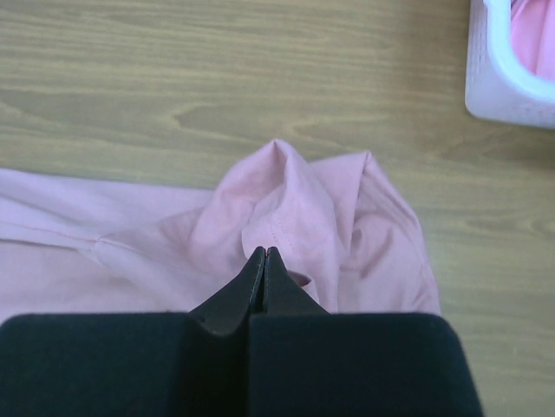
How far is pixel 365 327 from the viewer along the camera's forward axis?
3.3 centimetres

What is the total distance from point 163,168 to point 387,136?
0.202 m

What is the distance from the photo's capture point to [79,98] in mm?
309

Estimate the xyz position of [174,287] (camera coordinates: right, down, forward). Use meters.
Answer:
(-0.083, 0.061, 0.269)

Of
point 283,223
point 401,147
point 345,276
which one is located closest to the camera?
point 283,223

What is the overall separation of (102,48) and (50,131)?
9.2 centimetres

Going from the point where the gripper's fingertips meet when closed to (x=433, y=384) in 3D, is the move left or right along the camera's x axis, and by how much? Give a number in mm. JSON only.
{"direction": "right", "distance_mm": 20}

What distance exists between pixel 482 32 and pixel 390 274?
0.207 metres

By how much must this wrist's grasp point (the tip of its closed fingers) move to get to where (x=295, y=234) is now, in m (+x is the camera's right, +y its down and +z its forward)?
(0.018, -0.001, 0.108)

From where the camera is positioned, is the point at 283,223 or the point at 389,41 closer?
the point at 283,223

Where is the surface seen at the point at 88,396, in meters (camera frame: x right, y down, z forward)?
(-0.017, 0.016, 0.029)

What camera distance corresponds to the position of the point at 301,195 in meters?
0.255

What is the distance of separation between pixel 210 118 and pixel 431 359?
30.3 cm

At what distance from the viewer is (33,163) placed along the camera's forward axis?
0.298 metres

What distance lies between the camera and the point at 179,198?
29.3 cm

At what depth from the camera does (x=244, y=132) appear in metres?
0.306

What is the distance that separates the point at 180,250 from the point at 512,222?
288 mm

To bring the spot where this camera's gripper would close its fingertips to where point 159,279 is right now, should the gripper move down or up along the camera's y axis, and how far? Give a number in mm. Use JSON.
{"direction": "down", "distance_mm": 35}

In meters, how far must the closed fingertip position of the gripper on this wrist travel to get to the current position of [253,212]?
0.131

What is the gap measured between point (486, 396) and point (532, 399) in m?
0.037

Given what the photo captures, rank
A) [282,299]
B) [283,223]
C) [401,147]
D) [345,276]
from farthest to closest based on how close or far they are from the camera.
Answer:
[401,147], [345,276], [283,223], [282,299]

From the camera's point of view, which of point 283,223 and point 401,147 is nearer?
point 283,223

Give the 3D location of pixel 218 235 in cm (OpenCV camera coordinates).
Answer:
(-5.1, 2.1, 27.9)

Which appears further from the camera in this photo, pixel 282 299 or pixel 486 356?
pixel 486 356

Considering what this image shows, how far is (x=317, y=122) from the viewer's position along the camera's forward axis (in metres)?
0.309

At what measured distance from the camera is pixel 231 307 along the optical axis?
84 millimetres

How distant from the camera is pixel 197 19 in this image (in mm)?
326
